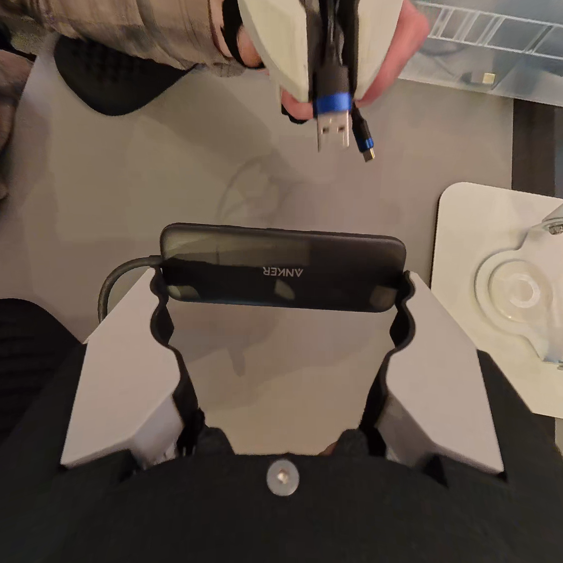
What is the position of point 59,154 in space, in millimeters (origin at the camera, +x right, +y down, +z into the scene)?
(-252, -143, 313)

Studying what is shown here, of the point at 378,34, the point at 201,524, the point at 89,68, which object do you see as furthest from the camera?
the point at 89,68

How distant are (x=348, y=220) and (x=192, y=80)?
0.252 m

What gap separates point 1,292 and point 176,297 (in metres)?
0.272

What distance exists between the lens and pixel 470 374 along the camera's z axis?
0.242 feet

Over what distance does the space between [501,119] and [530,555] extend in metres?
0.423

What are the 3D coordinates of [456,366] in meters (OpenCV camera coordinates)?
(0.050, 0.025, 0.076)

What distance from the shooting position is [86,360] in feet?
0.250

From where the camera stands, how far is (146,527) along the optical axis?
1.64 inches

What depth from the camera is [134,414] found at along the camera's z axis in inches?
2.45

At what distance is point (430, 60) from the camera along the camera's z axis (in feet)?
1.007

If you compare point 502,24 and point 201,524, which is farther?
point 502,24

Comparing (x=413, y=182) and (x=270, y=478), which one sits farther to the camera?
(x=413, y=182)

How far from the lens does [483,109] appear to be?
0.326 meters

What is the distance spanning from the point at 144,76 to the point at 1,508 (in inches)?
15.53

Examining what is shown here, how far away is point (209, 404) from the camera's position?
25.6cm

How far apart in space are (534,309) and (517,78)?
0.832ft

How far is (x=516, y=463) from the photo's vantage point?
0.179ft

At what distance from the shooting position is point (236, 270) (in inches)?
5.28

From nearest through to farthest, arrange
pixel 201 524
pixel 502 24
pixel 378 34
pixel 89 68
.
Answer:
pixel 201 524 < pixel 378 34 < pixel 502 24 < pixel 89 68

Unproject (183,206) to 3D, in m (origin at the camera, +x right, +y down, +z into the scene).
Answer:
(-0.108, -0.082, 0.300)

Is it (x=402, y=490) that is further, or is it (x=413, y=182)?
(x=413, y=182)

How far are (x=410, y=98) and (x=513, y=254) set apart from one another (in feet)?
0.697
